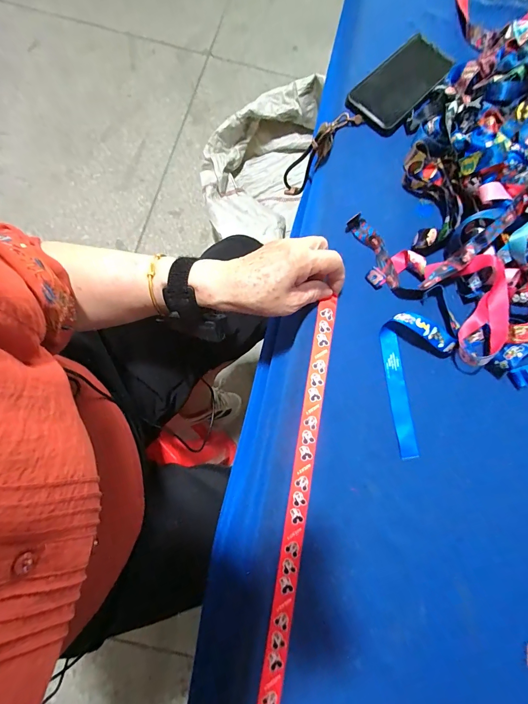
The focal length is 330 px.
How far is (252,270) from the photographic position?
1.068 ft

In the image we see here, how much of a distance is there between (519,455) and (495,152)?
13.34 inches

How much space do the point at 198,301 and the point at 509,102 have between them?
502 mm

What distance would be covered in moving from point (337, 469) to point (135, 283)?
0.292 m

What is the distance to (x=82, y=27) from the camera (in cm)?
137.6

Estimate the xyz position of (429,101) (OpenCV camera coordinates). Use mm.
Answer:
(225, -340, 448)

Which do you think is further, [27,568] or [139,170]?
[139,170]

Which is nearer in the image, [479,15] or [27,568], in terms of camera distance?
[27,568]

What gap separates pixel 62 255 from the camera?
0.342 metres

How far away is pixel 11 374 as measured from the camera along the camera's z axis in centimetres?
21.1

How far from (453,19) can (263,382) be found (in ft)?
2.148

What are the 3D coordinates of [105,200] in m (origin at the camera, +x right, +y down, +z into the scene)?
(-0.592, -0.564, 1.231)

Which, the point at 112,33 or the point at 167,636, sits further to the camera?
the point at 112,33

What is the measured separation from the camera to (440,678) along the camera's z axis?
1.043 feet

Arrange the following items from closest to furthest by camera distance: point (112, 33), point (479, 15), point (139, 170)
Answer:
point (479, 15), point (139, 170), point (112, 33)

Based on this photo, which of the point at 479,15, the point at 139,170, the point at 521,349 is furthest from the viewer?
the point at 139,170

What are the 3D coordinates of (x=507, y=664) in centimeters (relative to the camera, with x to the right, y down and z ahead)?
(23.9, 30.7, 32.3)

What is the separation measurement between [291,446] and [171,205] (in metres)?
1.132

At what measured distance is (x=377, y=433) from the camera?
1.200 feet

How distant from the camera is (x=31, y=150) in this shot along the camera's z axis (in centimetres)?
123.5

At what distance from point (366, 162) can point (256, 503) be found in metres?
0.463

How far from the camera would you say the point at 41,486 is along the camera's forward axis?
0.715ft

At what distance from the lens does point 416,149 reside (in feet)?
1.379
